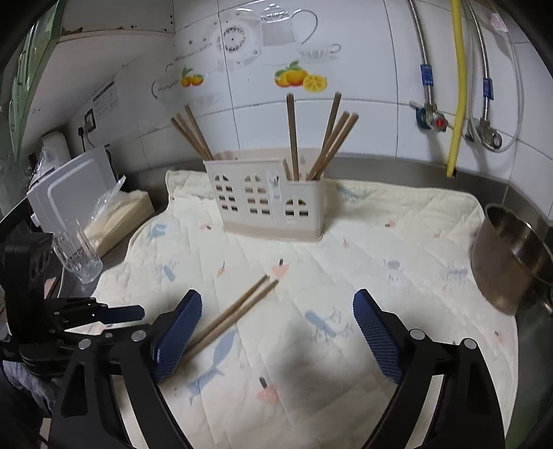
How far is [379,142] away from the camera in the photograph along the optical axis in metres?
0.35

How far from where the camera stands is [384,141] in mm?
340

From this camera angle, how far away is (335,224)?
0.38m

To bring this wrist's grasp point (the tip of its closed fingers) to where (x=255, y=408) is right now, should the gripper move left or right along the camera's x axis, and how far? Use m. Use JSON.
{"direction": "left", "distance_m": 0.020}

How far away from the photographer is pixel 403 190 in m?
0.35

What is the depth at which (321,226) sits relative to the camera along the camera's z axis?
0.35 metres

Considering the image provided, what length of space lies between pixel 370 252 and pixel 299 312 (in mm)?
153

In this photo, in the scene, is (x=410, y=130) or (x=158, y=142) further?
(x=158, y=142)

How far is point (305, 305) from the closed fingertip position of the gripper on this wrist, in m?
0.14

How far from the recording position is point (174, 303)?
10.73 inches

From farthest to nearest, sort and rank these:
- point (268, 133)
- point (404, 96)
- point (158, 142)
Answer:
point (158, 142) → point (268, 133) → point (404, 96)

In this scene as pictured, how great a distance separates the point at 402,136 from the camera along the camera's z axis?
32.2 cm

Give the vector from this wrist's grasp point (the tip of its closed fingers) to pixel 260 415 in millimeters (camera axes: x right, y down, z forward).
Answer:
(-15, 133, 16)

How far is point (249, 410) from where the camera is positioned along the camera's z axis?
151mm

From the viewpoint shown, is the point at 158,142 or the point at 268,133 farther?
the point at 158,142

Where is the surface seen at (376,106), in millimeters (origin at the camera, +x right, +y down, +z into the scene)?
(184, -236, 307)

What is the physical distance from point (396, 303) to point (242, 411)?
0.22 metres

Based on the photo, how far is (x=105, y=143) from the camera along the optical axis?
537mm

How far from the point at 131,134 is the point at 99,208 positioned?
25.3cm

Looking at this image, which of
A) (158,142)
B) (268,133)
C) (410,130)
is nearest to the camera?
(410,130)

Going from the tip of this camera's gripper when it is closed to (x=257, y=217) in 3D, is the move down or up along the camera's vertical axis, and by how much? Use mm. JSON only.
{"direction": "up", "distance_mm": 66}

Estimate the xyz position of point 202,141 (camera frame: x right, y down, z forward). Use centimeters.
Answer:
(-11.7, -14.8, 30.2)

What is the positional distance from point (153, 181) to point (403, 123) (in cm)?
64.4

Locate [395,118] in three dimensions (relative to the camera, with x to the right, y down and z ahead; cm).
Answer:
(22.3, -21.7, 30.6)

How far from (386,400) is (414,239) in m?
0.27

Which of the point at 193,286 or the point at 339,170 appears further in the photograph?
the point at 339,170

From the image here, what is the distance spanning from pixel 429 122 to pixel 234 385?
0.45 metres
